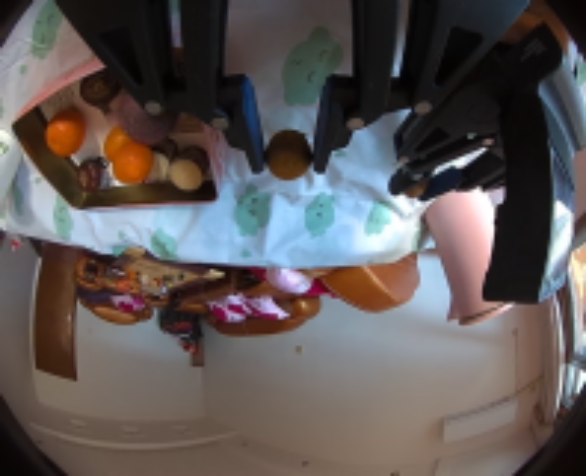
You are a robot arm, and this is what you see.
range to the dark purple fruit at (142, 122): 11.3 centimetres
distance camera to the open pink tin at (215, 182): 17.9 centimetres
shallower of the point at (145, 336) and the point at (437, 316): the point at (437, 316)
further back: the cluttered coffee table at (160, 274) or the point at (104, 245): the cluttered coffee table at (160, 274)
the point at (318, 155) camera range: 10.2 centimetres
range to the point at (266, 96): 15.8 centimetres
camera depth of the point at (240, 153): 21.3 centimetres
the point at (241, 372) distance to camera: 300.3 centimetres
